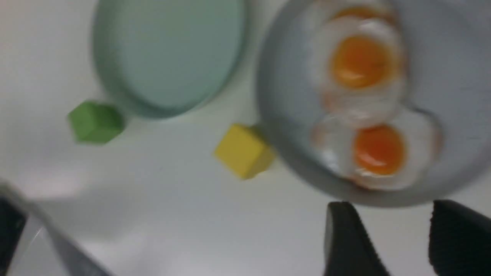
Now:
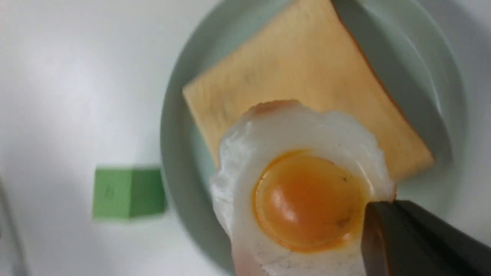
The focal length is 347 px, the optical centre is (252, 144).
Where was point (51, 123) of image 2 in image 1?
[44, 119]
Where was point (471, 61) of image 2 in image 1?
out of view
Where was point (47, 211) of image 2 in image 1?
[59, 176]
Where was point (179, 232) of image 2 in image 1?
[148, 128]
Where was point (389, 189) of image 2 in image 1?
moved
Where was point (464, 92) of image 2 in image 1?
out of view
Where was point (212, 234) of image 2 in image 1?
[164, 108]
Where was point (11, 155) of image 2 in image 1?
[22, 158]
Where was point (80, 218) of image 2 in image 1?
[83, 165]
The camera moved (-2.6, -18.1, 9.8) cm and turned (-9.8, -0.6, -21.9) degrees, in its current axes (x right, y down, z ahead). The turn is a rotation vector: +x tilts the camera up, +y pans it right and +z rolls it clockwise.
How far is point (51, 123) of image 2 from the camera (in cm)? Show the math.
Match in image 1: (44, 119)
Lens distortion: small
Without the rotation = (44, 119) rotated by (9.8, 0.6, 21.9) degrees = (76, -20)
Shift in y = -20 - 123 = -143 px
Pixels from centre = -20 - 144 = -164 px
Depth = (focal length * move down - pixels from centre * move ahead) / shift = (347 * (-18.1) - (-164) * 9.8) / (-143) = (-6280.7 - (-1607.2)) / (-143) = -4673.5 / (-143) = 32.7 cm
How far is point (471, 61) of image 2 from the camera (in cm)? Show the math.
Match in image 1: out of view, so can't triangulate
Depth ~ 19.1 cm
